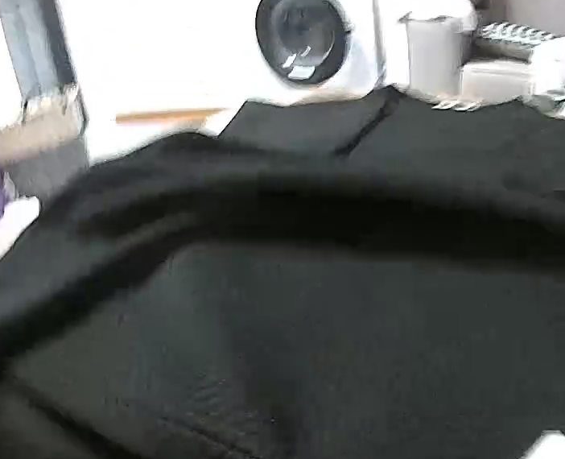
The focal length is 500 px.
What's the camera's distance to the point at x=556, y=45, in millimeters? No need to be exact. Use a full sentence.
The range from the camera to the point at x=556, y=45 is 1596 mm.

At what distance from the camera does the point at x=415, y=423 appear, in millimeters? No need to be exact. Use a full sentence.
In camera coordinates, the point at x=415, y=423 has a depth of 176 mm.

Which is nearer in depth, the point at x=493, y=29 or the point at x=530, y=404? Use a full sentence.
When the point at x=493, y=29 and the point at x=530, y=404 are compared by distance to the camera, the closer is the point at x=530, y=404.

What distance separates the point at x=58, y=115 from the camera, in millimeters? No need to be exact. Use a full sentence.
The point at x=58, y=115 has a depth from the camera of 1826 mm.

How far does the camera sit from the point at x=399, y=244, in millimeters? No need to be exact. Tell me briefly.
The depth of the point at x=399, y=244 is 292 mm.

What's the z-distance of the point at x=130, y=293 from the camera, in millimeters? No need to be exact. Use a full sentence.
The distance between the lens and the point at x=130, y=293 is 257 mm.

